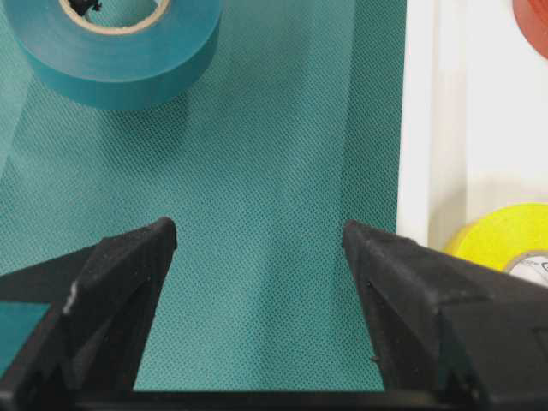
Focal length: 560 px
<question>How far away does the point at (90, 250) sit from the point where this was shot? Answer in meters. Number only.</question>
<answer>0.118</answer>
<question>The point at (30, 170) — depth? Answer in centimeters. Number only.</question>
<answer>21.9</answer>
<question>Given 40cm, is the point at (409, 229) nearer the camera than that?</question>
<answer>Yes</answer>
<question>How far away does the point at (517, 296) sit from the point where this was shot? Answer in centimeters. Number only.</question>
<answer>9.2</answer>
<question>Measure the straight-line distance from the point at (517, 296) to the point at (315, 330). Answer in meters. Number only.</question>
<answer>0.131</answer>
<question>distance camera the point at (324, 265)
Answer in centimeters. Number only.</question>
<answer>22.3</answer>
